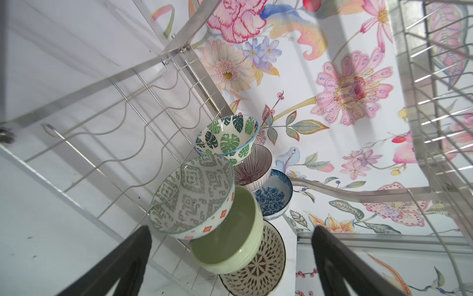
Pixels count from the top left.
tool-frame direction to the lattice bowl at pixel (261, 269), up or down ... Down
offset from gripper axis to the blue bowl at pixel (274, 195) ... Right 10.7 centimetres / down 19.7 centimetres
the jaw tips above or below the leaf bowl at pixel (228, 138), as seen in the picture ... Below
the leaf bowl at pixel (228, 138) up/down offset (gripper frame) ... Down 6.9 centimetres
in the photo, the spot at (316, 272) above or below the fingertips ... Below
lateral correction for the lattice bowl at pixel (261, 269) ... Right
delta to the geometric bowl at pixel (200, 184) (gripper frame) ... Left 4.7 centimetres / down 9.4 centimetres / forward 15.0 centimetres
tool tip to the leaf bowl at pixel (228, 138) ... 26.5 centimetres
